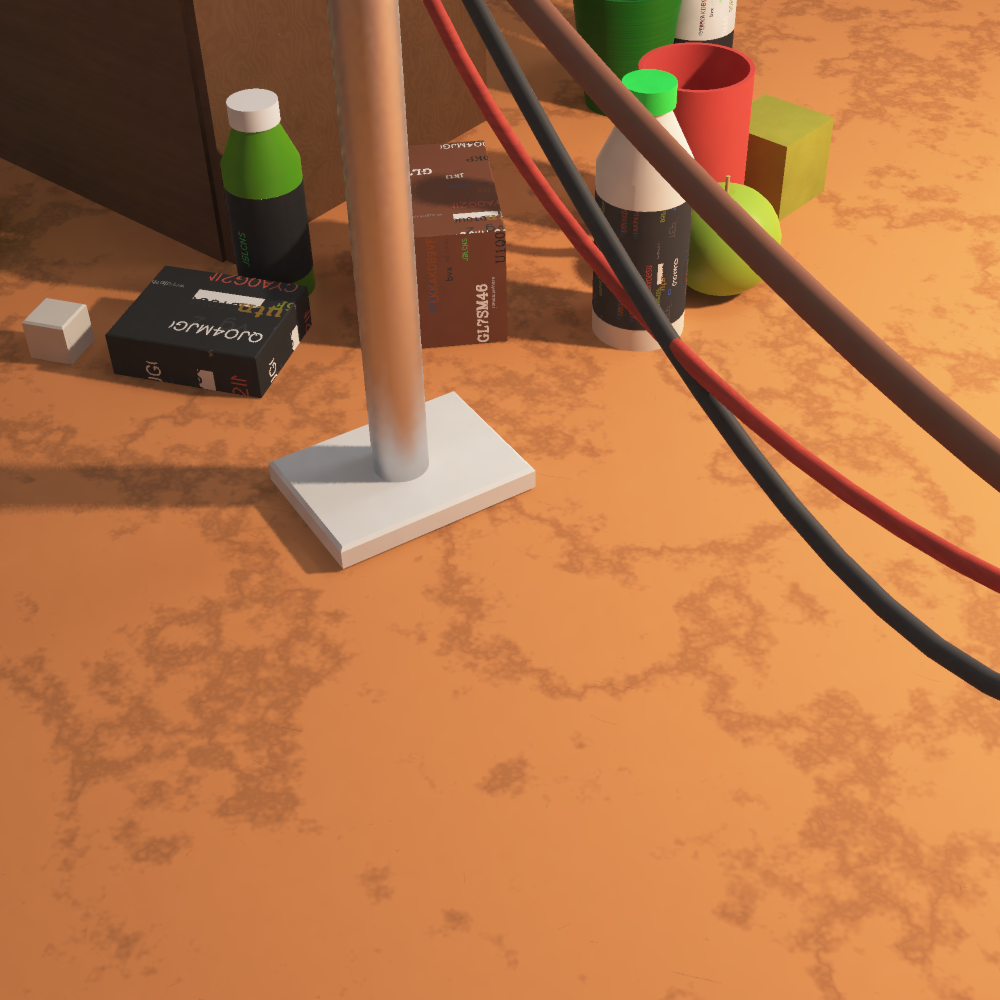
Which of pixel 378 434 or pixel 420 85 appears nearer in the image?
pixel 378 434

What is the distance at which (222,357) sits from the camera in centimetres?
82.8

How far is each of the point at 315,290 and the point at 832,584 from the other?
39.2cm

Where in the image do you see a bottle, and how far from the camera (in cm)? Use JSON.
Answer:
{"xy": [643, 220], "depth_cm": 81.1}

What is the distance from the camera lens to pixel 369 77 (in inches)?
24.12

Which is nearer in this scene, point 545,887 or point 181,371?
point 545,887

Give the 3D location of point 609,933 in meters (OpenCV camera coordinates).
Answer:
(0.043, 0.170, 0.571)

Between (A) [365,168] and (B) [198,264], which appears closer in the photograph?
(A) [365,168]

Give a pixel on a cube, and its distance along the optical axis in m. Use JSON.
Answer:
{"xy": [787, 153], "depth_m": 0.947}

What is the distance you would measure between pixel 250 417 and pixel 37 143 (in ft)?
1.113

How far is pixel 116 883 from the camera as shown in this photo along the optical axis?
59.3 centimetres

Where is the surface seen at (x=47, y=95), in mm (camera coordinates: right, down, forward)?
(-306, -273, 984)

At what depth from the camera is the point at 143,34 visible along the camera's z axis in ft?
2.883

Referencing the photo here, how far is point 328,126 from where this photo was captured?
3.176ft

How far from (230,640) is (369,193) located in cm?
22.0

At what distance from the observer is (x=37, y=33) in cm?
95.2

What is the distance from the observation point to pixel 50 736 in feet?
2.140

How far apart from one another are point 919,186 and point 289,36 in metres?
0.441

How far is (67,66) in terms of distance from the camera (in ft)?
3.117
